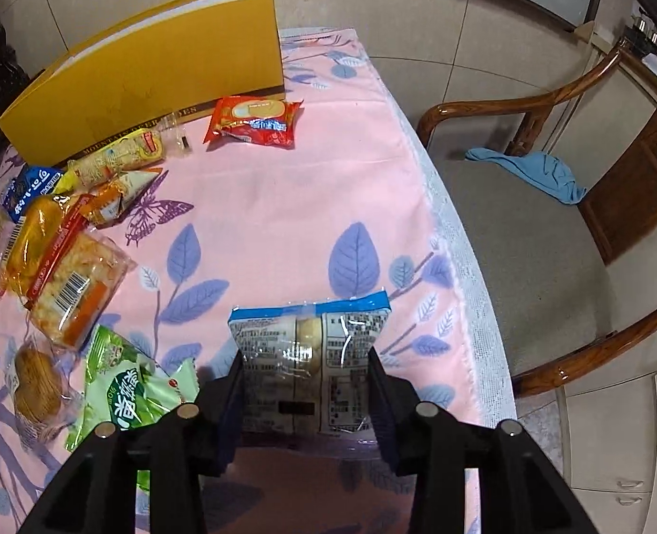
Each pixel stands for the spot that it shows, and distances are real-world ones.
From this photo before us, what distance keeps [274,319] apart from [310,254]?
80mm

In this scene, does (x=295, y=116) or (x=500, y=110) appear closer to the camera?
(x=295, y=116)

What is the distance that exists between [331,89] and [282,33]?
0.254 meters

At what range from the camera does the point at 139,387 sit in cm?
11.9

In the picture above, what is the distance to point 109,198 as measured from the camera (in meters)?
0.173

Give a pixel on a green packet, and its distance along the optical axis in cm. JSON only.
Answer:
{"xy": [125, 389], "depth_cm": 11.8}

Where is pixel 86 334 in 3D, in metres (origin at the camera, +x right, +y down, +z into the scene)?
(-0.165, 0.045, 0.147)

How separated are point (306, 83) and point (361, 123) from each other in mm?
97

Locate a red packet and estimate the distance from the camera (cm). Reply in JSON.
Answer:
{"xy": [254, 121], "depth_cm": 21.5}

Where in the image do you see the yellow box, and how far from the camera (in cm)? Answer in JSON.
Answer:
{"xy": [153, 78], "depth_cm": 19.5}

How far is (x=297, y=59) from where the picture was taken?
1.044 ft

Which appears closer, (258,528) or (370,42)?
(258,528)

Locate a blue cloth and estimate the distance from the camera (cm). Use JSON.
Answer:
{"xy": [536, 172], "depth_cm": 56.8}

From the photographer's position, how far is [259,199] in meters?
0.204

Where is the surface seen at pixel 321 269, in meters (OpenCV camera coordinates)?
(-0.004, 0.002, 0.178)

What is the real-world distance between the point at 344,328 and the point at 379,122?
0.694ft

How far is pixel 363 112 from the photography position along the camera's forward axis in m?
0.253

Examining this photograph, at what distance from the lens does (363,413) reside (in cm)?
10.4

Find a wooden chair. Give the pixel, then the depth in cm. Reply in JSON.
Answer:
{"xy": [550, 254], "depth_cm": 48.4}

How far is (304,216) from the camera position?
0.646 ft

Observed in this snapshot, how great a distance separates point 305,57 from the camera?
323mm

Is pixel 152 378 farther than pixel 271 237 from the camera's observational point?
No

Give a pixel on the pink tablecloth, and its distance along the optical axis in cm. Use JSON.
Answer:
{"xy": [263, 206], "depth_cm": 20.1}
